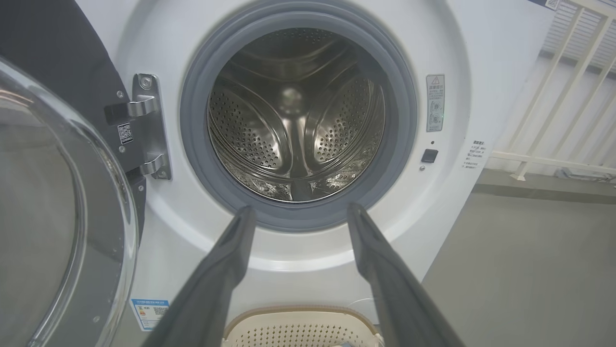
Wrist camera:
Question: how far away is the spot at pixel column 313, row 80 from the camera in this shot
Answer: About 62.5 centimeters.

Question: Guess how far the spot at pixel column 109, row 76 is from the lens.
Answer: I'd say 22.1 centimeters.

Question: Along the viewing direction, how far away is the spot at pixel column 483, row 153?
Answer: About 37.1 centimeters.

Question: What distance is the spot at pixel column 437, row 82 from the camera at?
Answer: The depth is 32.5 centimeters.

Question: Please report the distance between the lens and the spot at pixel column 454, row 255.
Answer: 89.6 centimeters.

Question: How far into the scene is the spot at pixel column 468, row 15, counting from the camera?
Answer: I'd estimate 27.0 centimeters.

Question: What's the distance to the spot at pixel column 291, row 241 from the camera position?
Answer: Approximately 43.5 centimeters.

